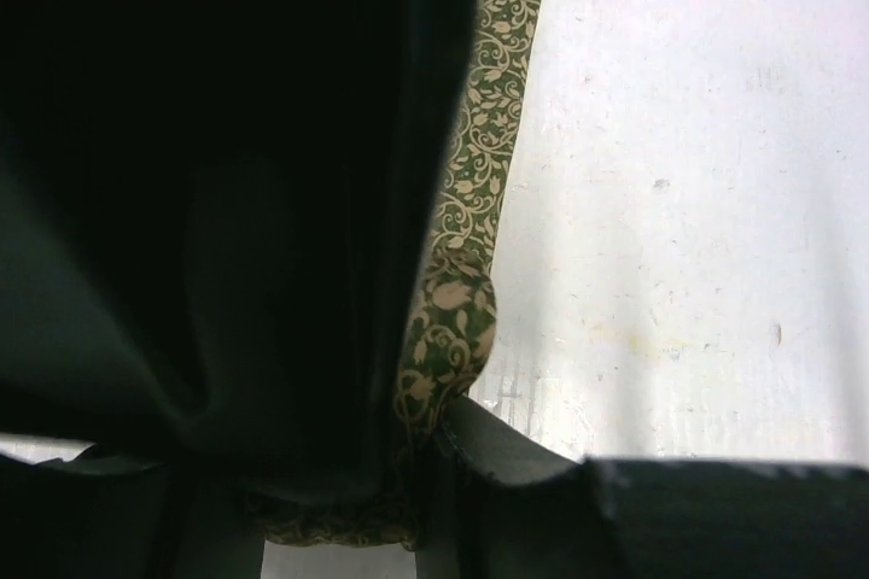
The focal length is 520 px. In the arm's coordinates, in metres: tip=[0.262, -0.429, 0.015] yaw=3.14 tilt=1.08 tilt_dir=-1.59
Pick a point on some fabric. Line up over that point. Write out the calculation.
Fabric: pixel (450, 331)
Spot straight below the gripper: (342, 356)
Error right in the image ≈ 0.021 m
Error up in the image ≈ 0.000 m
Image right, in the arm's axes = (cos(yaw), sin(yaw)) = (cos(3.14), sin(3.14)) = (-1.000, 0.002)
Image up, in the arm's axes = (-sin(yaw), cos(yaw)) = (-0.002, -1.000)
Move = error right · image right + error up · image up = 0.021 · (-1.000, 0.002) + 0.000 · (-0.002, -1.000) = (-0.021, 0.000) m
Goal = tip + move = (0.262, -0.429) + (-0.021, 0.000) = (0.241, -0.429) m
Length of the move = √((-0.021)² + 0.000²) = 0.021 m
Lined up before moving (within 0.02 m)? 0.021 ≥ 0.02, so no
